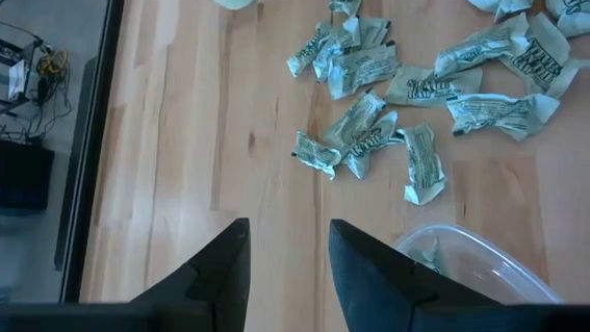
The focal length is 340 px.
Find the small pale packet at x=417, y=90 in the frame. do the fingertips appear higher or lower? The fingertips are lower in the frame.
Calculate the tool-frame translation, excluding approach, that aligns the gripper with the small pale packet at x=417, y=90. Aligning the claw with the small pale packet at x=417, y=90 in gripper coordinates takes 10.3 cm to the right and 3.0 cm up.
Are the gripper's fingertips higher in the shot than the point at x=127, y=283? Yes.
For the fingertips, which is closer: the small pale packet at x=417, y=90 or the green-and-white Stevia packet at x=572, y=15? Of the two candidates, the small pale packet at x=417, y=90 and the green-and-white Stevia packet at x=572, y=15, the one nearest the TCP is the small pale packet.
